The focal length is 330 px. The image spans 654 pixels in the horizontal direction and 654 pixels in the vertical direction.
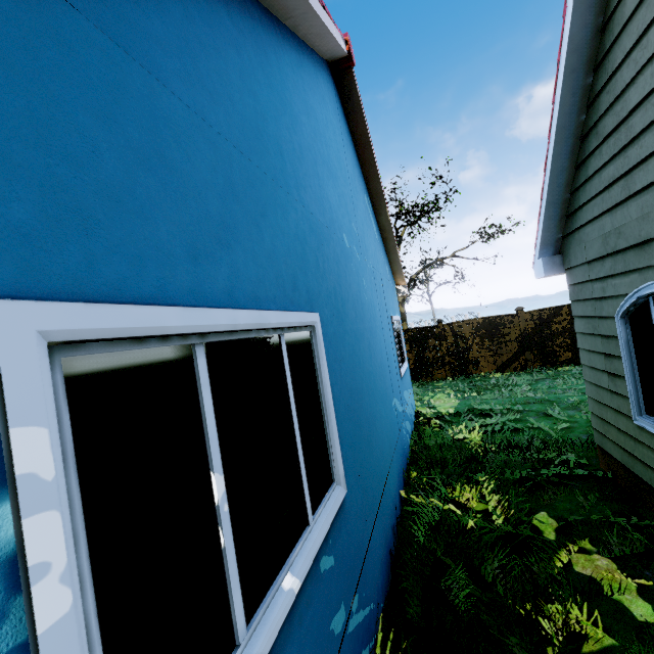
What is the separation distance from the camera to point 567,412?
784 centimetres

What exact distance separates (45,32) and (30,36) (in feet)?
0.20

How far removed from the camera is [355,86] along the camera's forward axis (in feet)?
17.3

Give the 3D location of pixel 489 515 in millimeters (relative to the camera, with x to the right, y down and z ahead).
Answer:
(2231, 2581, 4477)

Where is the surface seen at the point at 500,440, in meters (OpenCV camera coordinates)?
(3.54, 2.33, 6.69)

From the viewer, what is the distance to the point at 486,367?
1352 centimetres

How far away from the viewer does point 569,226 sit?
4820mm

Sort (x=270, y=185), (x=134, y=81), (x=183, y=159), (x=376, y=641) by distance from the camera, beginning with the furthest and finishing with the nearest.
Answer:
(x=376, y=641), (x=270, y=185), (x=183, y=159), (x=134, y=81)

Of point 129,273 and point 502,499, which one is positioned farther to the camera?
point 502,499

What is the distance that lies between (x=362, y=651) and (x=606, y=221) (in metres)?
4.97

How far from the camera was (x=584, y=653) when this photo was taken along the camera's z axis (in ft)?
8.34

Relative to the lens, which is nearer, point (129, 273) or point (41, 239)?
point (41, 239)

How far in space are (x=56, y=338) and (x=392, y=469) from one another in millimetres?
4657

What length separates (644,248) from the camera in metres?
3.28

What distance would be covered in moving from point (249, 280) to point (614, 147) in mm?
4259

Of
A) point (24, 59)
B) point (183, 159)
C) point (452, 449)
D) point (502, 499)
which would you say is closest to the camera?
point (24, 59)

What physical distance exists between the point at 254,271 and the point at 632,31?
4162 mm

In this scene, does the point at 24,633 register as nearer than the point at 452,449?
Yes

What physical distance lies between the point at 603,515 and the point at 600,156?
4.29 meters

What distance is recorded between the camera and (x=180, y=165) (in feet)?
4.31

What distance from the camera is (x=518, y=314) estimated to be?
13062 millimetres

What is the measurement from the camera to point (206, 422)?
124 cm

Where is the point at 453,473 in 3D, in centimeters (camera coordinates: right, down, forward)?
(219, 254, 566)
